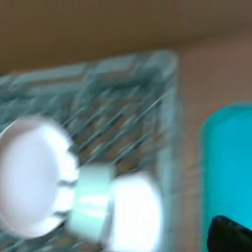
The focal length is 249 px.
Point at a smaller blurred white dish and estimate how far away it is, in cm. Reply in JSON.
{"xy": [132, 217], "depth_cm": 30.4}
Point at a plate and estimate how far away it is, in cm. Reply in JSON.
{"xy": [25, 175], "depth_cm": 40.9}
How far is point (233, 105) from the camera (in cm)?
43.0
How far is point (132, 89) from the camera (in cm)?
49.9
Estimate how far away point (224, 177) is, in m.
0.390
